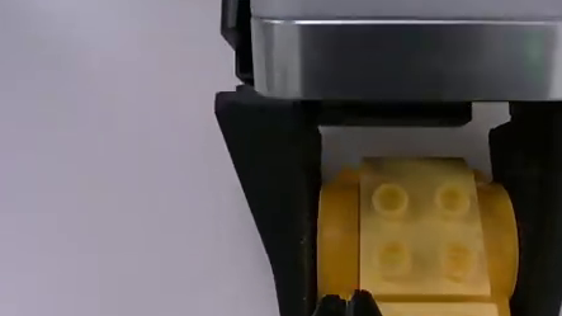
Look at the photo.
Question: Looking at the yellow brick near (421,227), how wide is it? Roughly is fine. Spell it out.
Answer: Thirty millimetres.

